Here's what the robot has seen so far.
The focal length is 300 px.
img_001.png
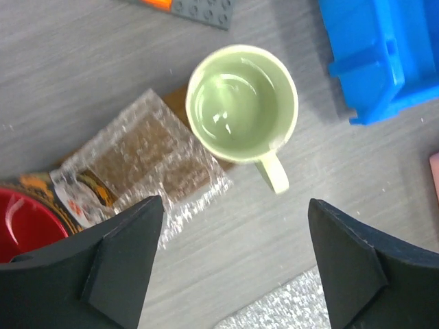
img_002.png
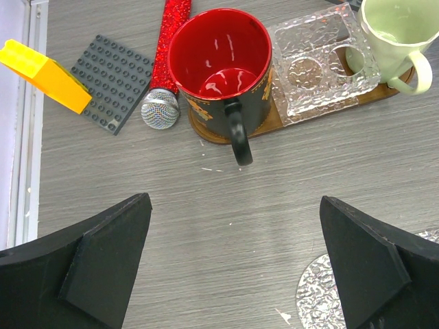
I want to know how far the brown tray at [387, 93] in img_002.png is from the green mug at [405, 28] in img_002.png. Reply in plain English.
I get 0.081 metres.

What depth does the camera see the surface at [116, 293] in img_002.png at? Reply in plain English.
That's 0.111 metres.

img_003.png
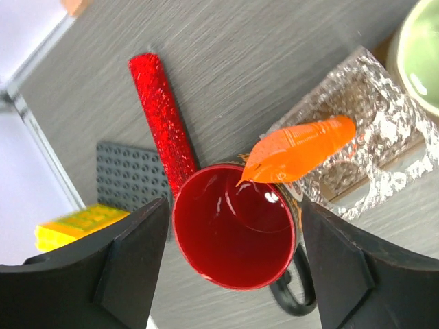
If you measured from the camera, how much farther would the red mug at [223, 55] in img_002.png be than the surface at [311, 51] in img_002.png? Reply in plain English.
0.056 metres farther.

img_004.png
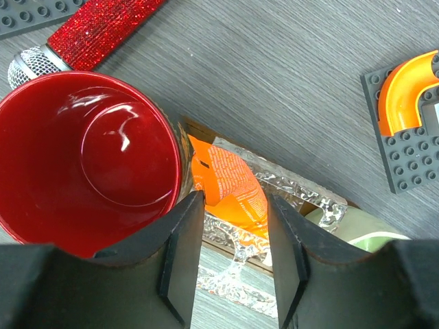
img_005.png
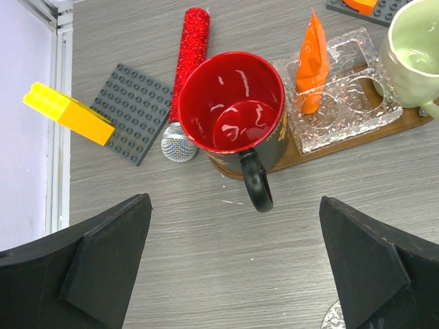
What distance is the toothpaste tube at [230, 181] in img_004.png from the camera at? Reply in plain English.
That's 0.156 metres.

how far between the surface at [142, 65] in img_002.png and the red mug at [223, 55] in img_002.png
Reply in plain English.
Roughly 0.153 metres.

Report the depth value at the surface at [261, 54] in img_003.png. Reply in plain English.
Somewhere near 0.329 metres.

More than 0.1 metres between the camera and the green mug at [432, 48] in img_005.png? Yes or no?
yes

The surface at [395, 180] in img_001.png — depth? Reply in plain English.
Looks like 0.371 metres.

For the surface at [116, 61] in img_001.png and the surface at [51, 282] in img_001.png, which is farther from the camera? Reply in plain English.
My answer is the surface at [116, 61] in img_001.png.

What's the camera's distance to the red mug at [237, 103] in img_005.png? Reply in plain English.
Somewhere near 0.380 metres.

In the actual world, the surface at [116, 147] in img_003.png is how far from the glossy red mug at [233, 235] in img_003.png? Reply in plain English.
Somewhere around 0.220 metres.

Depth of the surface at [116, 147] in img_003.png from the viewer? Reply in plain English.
Roughly 0.428 metres.

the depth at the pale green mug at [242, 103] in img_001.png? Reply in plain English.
0.310 metres or so.

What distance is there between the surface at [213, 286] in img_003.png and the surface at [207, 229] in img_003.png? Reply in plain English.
Around 0.174 metres, point to point.

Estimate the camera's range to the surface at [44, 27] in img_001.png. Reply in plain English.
0.310 metres or so.

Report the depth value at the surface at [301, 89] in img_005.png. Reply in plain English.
It's 0.296 metres away.

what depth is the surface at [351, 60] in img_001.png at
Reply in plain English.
About 0.285 metres from the camera.

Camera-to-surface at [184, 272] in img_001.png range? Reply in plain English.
0.358 metres from the camera.

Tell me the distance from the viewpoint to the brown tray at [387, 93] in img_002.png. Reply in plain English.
The brown tray at [387, 93] in img_002.png sits about 0.365 metres away.

